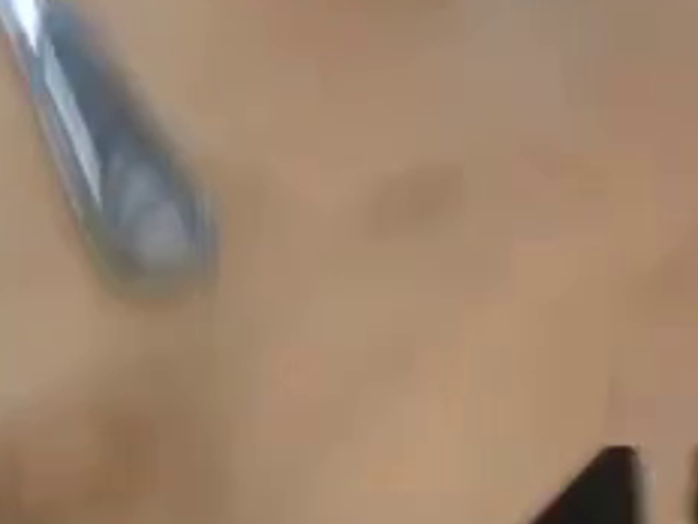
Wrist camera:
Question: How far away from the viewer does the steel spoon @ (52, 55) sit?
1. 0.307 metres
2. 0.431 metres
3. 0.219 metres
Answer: 3

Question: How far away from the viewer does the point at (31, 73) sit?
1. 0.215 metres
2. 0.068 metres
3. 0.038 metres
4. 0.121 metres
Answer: 1

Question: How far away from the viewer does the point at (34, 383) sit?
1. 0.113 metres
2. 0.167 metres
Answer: 2

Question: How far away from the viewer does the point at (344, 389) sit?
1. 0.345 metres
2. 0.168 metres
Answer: 2

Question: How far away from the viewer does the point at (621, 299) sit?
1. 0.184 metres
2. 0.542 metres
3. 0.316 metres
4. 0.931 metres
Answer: 1

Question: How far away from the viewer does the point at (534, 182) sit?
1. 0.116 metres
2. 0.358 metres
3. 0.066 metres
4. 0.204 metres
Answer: 4

